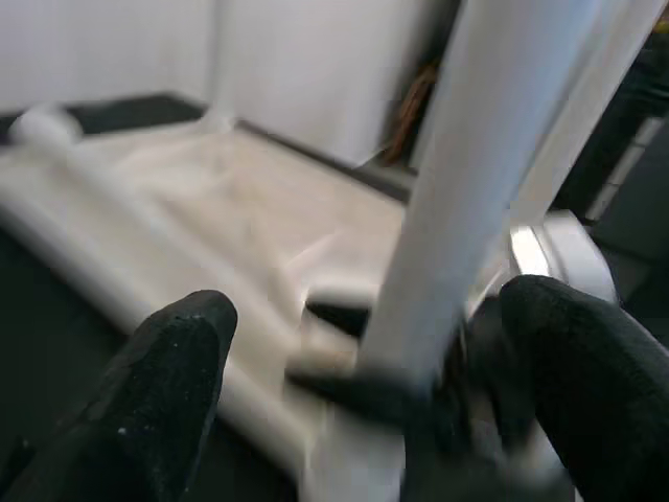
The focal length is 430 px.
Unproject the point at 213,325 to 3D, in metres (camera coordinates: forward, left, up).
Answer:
(0.085, 0.024, -0.015)

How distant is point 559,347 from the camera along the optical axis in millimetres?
76

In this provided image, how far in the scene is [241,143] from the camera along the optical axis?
0.68 meters

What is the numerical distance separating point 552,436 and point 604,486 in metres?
0.01

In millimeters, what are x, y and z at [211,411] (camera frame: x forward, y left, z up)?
(85, 25, -32)

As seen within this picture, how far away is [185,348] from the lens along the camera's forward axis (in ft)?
0.24

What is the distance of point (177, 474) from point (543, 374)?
0.07 m

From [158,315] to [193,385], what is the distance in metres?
0.02

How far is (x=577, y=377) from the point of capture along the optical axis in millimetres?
72

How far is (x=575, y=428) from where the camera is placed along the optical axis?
7.3 cm

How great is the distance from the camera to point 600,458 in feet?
0.22

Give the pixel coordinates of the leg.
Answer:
(482, 189)

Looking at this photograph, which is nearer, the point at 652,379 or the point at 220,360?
the point at 652,379

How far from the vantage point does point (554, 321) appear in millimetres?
78

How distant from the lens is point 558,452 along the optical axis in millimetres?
78
